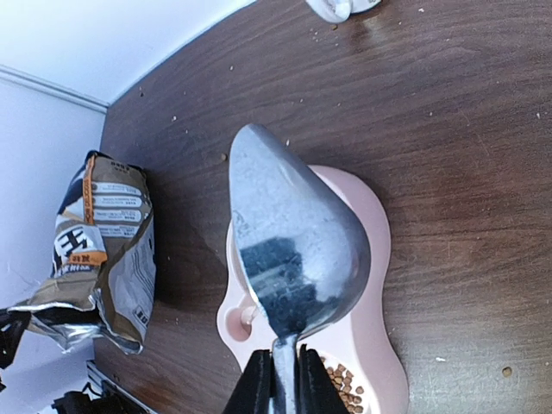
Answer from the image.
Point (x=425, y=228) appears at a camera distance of 233 mm.
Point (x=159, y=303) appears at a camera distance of 420 mm.
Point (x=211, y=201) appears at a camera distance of 383 mm.
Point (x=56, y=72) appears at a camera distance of 545 mm.
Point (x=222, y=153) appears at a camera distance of 385 mm.
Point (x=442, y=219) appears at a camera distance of 226 mm.
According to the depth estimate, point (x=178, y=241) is 412 mm from the camera.
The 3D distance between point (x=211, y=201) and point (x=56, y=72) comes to 612 mm.
